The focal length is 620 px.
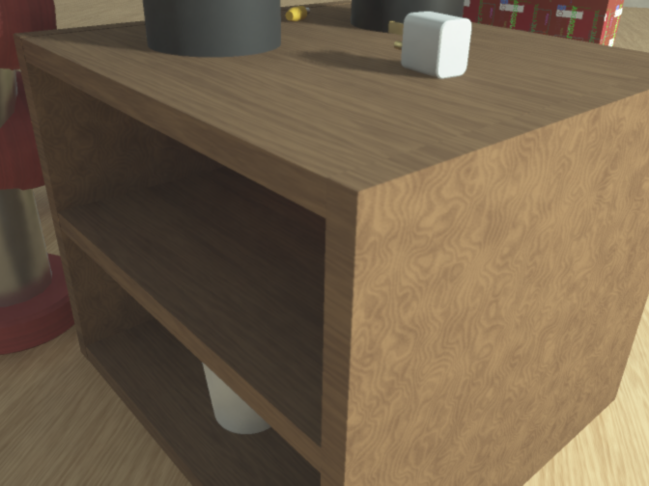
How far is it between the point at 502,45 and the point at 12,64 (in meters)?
0.359

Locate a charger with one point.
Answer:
[434, 43]

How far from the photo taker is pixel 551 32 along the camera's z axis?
0.565m

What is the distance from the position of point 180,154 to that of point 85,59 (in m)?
0.172

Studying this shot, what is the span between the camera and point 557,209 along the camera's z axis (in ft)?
1.015

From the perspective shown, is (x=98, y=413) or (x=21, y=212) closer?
(x=98, y=413)

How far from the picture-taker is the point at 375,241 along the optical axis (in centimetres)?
22.0

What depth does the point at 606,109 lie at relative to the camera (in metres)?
0.304

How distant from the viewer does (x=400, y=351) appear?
0.853 ft

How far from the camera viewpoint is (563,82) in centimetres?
34.1

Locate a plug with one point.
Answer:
(297, 13)

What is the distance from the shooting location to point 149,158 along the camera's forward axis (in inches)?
20.40

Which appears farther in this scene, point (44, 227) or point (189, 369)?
point (44, 227)

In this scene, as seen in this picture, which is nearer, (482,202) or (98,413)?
(482,202)

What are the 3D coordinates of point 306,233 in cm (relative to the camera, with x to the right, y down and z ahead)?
(-1.3, -0.7, 45.9)

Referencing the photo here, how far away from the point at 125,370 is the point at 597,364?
14.57 inches

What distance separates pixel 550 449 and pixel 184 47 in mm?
375

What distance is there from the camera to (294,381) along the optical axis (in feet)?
1.039

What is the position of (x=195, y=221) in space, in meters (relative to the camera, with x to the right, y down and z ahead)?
(-0.098, -0.016, 0.473)
